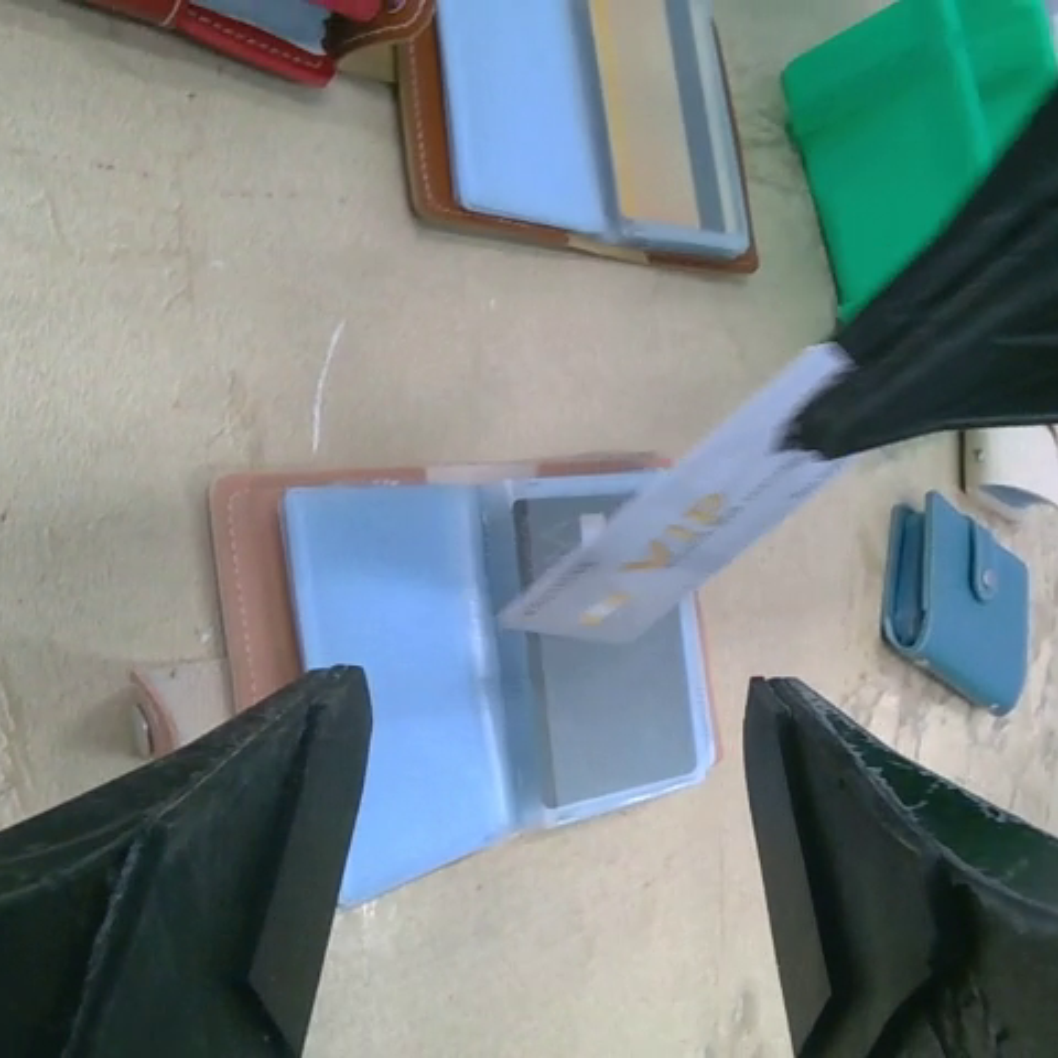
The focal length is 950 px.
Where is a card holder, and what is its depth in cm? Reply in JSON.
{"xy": [957, 594], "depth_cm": 43.4}
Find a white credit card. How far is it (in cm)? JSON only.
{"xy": [710, 505], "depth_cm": 19.7}
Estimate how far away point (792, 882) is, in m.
0.12
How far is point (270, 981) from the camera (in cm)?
10.5
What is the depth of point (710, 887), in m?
0.32
